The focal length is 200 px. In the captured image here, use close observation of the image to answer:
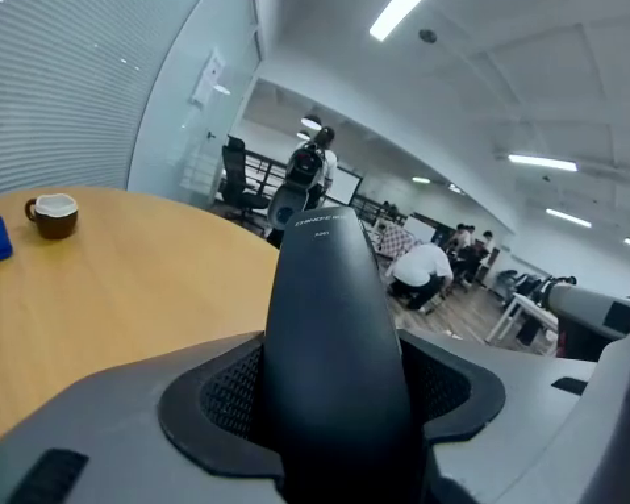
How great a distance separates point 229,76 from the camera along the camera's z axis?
153.7 centimetres

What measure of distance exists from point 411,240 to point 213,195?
10.092ft

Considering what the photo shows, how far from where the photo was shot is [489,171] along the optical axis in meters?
3.636

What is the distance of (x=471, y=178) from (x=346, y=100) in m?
3.371

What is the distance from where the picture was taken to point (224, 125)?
83.19 inches

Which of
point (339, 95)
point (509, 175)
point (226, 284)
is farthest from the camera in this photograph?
point (509, 175)

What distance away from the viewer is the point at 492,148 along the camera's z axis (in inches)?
130.27

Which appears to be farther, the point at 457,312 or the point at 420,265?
the point at 457,312

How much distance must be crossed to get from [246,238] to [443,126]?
172.70 inches

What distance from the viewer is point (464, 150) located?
330.2 cm

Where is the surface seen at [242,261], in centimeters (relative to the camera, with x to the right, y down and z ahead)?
(-18.5, 2.5, 49.9)

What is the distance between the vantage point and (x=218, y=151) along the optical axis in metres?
2.379

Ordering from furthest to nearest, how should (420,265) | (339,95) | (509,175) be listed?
(509,175), (339,95), (420,265)

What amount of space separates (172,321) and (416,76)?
14.335 feet

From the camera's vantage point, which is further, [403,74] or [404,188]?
[404,188]

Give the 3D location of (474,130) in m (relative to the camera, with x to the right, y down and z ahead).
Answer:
(3.472, -2.610, 3.105)

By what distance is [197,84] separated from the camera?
44.66 inches

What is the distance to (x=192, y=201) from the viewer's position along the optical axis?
2.155 metres

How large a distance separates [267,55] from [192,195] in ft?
7.436

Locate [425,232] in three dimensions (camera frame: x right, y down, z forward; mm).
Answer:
(1758, -295, 2882)

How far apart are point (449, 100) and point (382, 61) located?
1.517 meters

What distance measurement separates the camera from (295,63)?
2277 millimetres

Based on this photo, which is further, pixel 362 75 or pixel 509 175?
pixel 509 175
